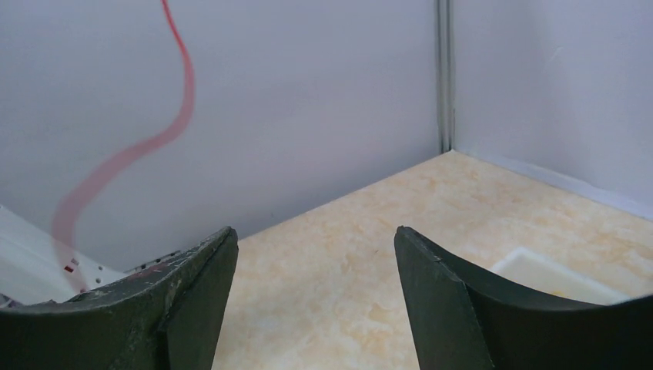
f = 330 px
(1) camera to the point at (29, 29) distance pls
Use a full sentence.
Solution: From the viewpoint of this photo, the point at (29, 29) is 19 in away.
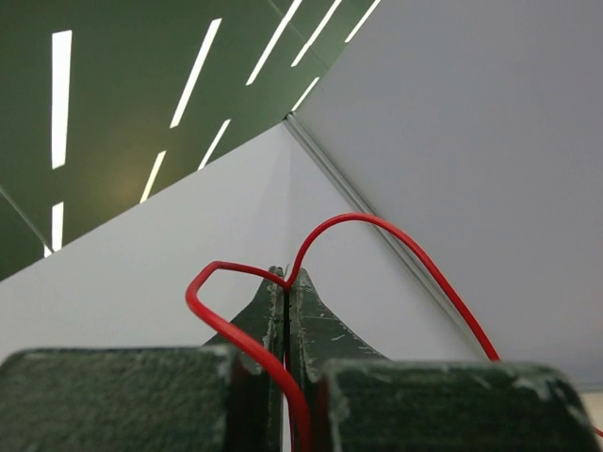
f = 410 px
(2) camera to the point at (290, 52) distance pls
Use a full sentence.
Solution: From the viewpoint of this photo, the point at (290, 52) is 139 in away.
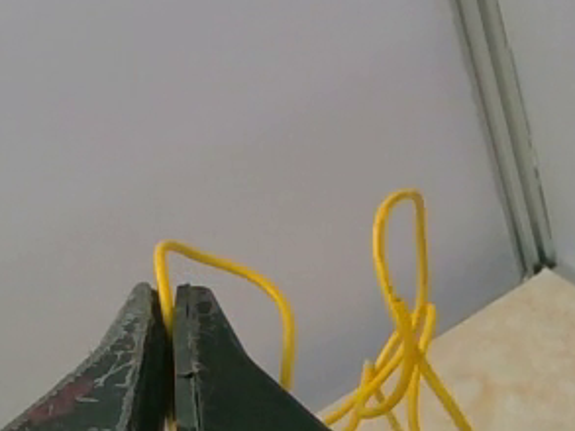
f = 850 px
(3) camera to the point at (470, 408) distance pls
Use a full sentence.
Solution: From the viewpoint of this photo, the point at (470, 408) is 31 in away.
